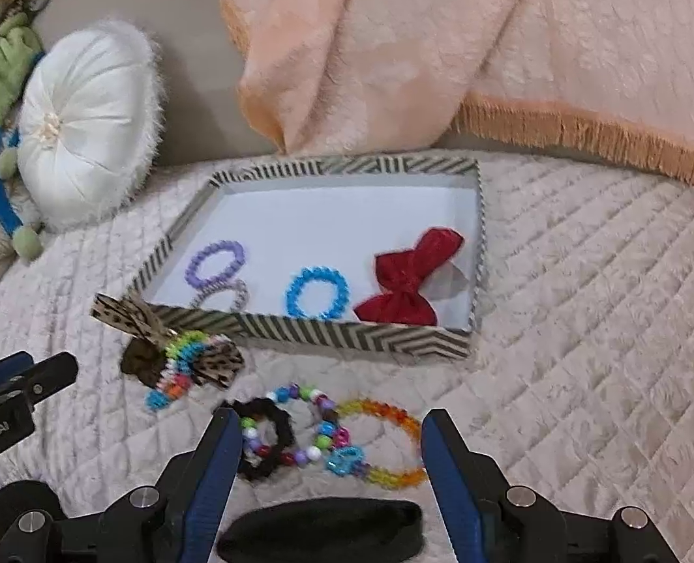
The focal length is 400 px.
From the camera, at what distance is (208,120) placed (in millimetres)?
630

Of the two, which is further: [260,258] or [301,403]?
[260,258]

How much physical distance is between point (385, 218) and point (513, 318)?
0.171 metres

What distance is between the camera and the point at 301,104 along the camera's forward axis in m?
0.510

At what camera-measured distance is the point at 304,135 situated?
1.791 feet

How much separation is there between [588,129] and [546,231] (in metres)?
0.174

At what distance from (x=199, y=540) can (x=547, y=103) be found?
0.493 metres

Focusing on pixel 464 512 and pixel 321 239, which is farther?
pixel 321 239

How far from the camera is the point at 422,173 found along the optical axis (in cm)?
42.7

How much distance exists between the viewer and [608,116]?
0.375m

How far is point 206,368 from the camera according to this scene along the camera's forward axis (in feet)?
1.017

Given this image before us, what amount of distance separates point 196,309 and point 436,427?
26.4 centimetres

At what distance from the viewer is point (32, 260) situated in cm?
57.7

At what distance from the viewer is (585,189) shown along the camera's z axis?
0.391 metres

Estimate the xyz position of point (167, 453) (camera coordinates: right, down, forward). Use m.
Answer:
(-0.136, 0.129, 0.264)

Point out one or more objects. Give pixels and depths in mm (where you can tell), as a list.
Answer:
- orange bead bracelet (389, 443)
- black oval case (317, 534): 172 mm
- mixed bead bracelet (314, 429)
- black scrunchie (265, 438): 263 mm
- striped tray (323, 339): 303 mm

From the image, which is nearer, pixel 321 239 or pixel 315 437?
pixel 315 437

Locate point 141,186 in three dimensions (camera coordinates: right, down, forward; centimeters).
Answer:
(-32.7, -16.0, 57.9)
